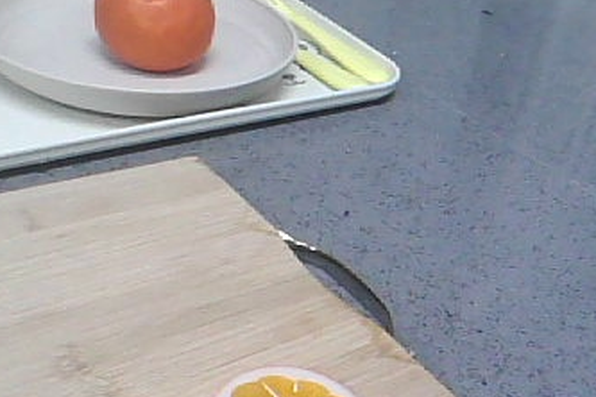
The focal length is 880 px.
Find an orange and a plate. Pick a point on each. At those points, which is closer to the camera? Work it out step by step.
Orange: pixel (153, 6), depth ~ 51.6 cm
Plate: pixel (33, 22), depth ~ 58.4 cm
Compare the depths: 51.6 < 58.4
Closer to the camera: orange
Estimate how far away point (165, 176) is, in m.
0.44
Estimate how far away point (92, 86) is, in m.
0.47
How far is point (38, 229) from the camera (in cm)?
39.1
